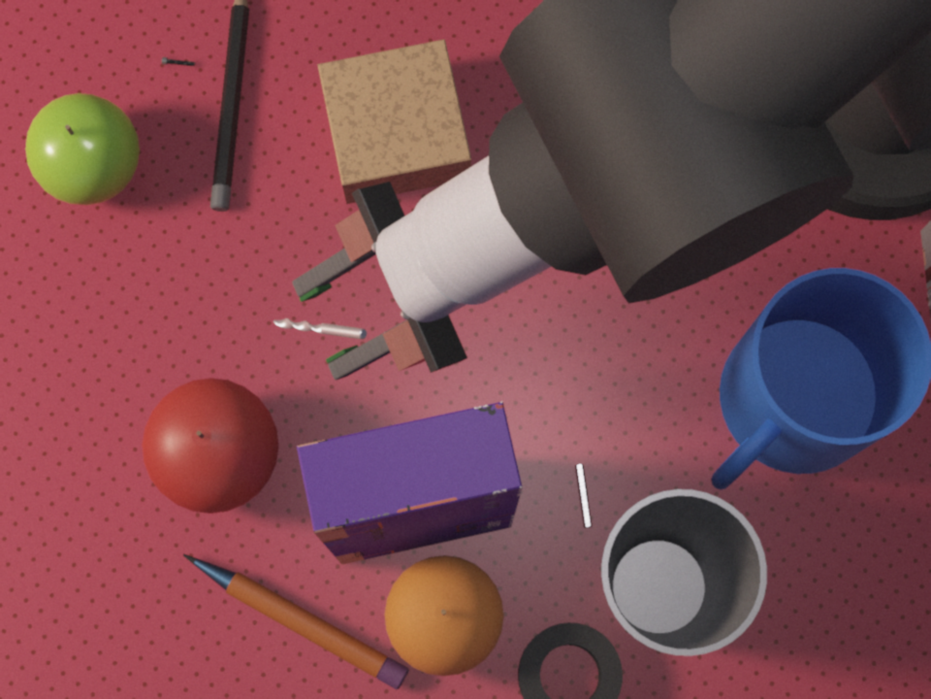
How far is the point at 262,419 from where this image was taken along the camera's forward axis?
898mm

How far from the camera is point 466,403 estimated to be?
95.0 centimetres

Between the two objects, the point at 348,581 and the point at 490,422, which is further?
the point at 348,581

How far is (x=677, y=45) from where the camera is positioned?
64.6 centimetres

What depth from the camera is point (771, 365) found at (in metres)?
0.951

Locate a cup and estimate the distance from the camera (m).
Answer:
[684,572], 0.928 m

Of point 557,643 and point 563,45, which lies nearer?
point 563,45

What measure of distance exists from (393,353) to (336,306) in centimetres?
14.5

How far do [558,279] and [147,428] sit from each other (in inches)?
9.49

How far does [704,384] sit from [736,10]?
35.7 cm

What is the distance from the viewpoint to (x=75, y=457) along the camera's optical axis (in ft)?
3.096

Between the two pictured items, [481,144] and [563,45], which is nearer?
[563,45]

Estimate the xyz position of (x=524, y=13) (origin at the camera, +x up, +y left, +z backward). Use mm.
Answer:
(194, -34, -996)

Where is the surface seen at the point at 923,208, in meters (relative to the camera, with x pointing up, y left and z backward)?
(0.078, -0.254, -0.957)

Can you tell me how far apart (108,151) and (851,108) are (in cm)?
39.7

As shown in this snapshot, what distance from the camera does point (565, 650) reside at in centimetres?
92.3

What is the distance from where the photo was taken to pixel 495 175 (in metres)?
0.716

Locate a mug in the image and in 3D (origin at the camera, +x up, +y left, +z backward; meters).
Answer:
(822, 374), at (-0.014, -0.197, -0.950)

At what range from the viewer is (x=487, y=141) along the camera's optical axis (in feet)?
3.217
